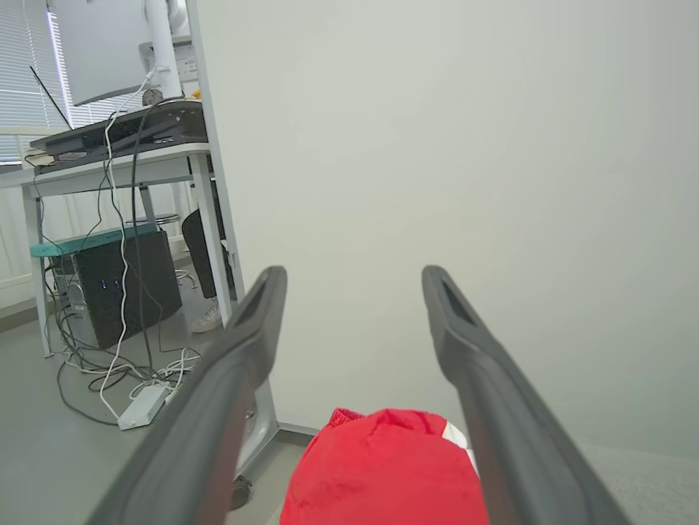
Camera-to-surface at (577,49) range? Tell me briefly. The surface at (577,49) sits about 20.4 inches away.
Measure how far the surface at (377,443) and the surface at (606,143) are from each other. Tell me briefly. Roughly 21.8 inches in a straight line.
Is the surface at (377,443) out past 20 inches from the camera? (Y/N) N
